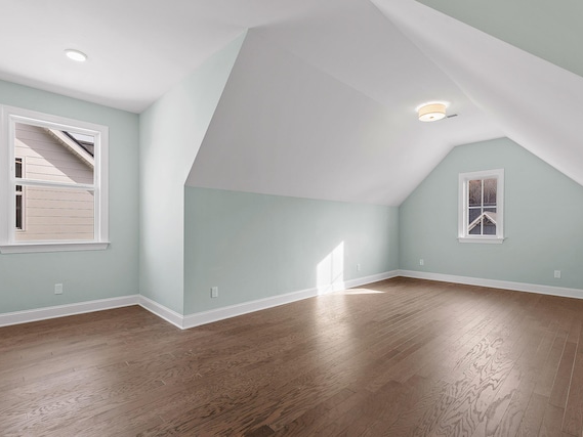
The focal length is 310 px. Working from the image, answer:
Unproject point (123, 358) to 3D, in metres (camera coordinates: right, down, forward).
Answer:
(-1.42, 1.19, 2.61)

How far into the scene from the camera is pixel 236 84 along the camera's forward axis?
2808mm

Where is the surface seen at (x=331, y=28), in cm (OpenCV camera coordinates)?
(31, -148, 239)

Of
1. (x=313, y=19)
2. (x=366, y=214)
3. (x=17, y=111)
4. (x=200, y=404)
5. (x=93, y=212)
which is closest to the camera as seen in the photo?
(x=200, y=404)

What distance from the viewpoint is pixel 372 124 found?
416 cm

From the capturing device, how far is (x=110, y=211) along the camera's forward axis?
163 inches

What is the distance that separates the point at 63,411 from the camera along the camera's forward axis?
1.87 m

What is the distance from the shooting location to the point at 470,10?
0.91 m

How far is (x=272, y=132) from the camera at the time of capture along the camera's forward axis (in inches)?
135

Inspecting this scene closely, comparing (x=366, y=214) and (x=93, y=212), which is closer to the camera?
(x=93, y=212)

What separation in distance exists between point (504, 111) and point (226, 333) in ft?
10.8

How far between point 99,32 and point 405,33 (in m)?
2.42

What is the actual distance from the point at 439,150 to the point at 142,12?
5.27 m

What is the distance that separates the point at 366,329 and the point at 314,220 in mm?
2027

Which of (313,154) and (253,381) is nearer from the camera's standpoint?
(253,381)

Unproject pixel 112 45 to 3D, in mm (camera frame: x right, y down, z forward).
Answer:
(-1551, -1498, 2667)

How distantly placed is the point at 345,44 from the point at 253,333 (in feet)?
9.36

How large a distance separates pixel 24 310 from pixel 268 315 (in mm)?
2777

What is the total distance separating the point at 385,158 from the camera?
5050 millimetres

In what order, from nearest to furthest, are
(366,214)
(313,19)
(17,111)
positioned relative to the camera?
(313,19)
(17,111)
(366,214)

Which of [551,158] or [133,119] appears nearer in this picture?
[551,158]

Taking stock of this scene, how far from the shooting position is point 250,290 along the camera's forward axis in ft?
13.1

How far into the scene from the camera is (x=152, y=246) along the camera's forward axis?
4.04m
